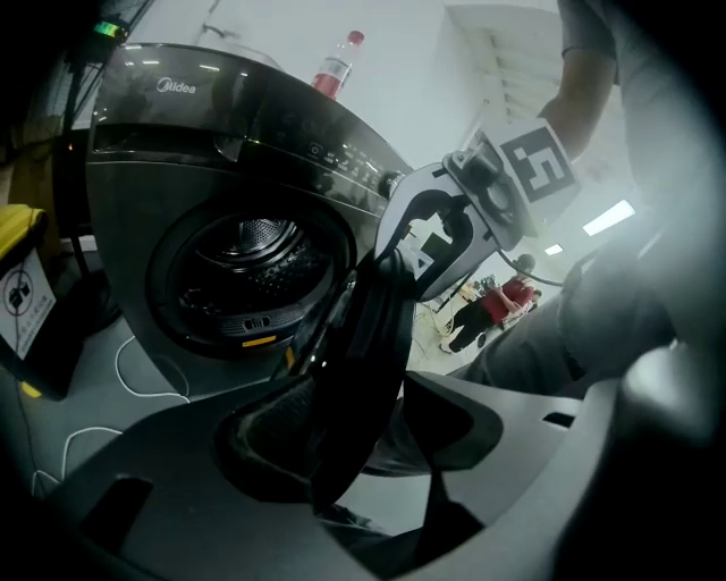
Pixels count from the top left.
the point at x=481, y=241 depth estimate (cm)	13
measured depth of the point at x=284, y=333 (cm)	48
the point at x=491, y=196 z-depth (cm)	12
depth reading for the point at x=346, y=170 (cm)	25
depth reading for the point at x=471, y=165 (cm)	11
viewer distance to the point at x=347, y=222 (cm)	34
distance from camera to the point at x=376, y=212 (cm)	37
